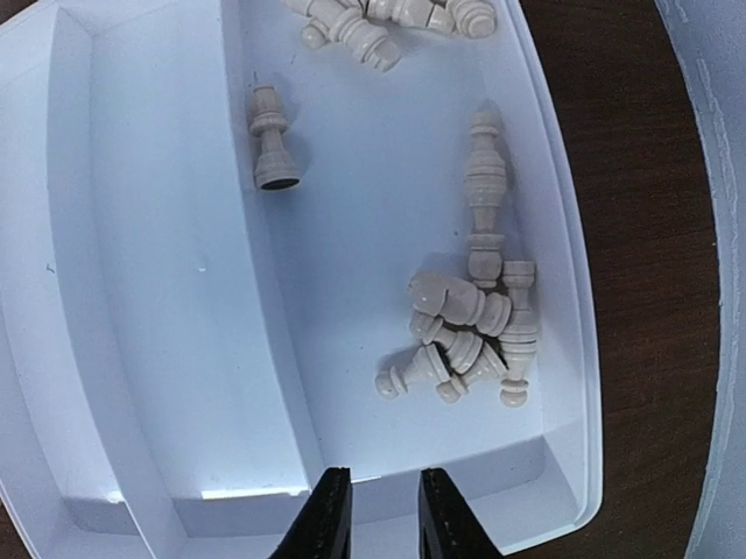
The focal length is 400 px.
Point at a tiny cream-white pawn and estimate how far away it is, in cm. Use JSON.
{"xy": [462, 346], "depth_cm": 14.5}
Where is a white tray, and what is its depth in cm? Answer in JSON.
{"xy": [192, 360], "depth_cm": 15.0}
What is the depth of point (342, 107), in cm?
14.8
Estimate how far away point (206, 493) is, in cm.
15.2
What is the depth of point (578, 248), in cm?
11.9
